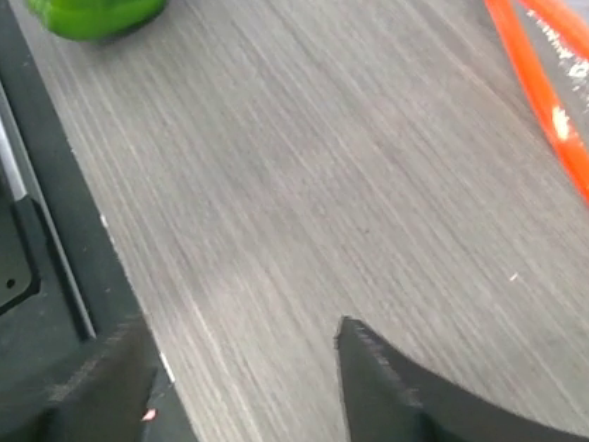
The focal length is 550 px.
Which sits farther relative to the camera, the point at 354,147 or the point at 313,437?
the point at 354,147

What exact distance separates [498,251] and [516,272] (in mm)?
13

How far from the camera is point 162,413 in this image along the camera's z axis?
292 mm

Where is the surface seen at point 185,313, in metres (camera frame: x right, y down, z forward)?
(-0.060, 0.051, 0.297)

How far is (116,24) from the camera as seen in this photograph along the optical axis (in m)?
0.365

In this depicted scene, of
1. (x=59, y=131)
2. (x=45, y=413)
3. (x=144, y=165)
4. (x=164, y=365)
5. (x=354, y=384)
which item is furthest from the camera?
(x=59, y=131)

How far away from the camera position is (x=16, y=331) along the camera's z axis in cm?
31.6

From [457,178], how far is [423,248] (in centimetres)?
4.1

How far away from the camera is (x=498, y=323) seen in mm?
259

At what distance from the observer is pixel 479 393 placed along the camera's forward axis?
0.249 metres

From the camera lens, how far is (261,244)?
0.302m

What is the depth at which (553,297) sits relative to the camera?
0.258 metres

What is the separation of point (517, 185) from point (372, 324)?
99 millimetres

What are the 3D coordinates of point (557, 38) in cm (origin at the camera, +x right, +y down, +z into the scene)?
(13.7, -9.5, 30.8)

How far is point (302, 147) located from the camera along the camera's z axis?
0.319m

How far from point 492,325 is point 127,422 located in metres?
0.190

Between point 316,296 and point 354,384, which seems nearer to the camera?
point 354,384

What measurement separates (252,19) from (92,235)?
0.173 meters

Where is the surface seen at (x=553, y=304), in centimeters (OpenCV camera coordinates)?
(11.7, 3.8, 25.7)

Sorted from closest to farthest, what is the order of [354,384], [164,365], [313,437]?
[354,384]
[313,437]
[164,365]

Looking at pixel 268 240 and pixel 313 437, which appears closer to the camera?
pixel 313 437

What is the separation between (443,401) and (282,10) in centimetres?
31.8

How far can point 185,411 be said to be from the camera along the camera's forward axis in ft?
0.906
